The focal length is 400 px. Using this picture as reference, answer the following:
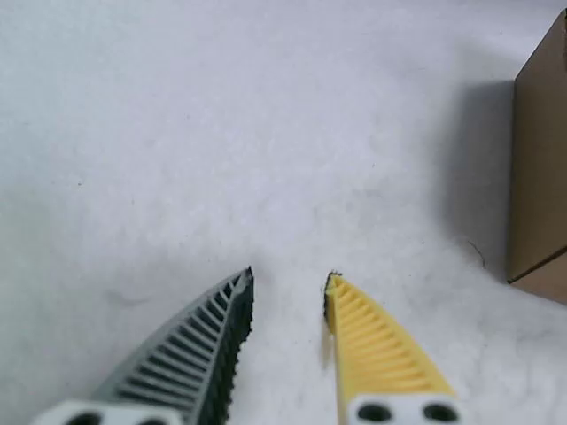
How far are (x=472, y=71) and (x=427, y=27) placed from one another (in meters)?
0.05

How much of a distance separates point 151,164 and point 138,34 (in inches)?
3.97

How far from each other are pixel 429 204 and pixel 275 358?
107 millimetres

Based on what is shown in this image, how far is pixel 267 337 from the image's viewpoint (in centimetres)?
15.6

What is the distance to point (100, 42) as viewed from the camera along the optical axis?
23.6 cm

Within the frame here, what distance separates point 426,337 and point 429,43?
0.20 m

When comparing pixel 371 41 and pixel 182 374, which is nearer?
pixel 182 374

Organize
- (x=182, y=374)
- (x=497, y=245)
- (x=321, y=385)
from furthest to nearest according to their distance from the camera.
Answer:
(x=497, y=245)
(x=321, y=385)
(x=182, y=374)

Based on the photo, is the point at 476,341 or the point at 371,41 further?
the point at 371,41

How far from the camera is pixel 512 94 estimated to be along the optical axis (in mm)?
251

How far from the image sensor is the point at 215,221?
0.597 ft

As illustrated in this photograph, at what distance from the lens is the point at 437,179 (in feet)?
0.69

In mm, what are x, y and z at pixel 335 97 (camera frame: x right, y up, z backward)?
(30, 68, -234)

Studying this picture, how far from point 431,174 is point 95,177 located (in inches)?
6.57

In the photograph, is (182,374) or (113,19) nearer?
(182,374)

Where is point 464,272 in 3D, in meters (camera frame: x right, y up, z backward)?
(0.081, -0.027, -0.181)

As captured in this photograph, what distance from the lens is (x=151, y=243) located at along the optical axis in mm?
173

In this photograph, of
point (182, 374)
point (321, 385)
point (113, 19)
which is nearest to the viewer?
point (182, 374)

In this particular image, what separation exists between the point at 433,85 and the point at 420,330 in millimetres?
158

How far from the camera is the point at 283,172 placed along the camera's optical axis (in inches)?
7.91

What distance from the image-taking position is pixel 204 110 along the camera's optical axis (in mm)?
218

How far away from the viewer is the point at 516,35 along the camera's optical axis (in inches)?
11.33

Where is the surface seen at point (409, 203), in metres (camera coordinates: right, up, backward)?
(0.062, 0.005, -0.199)
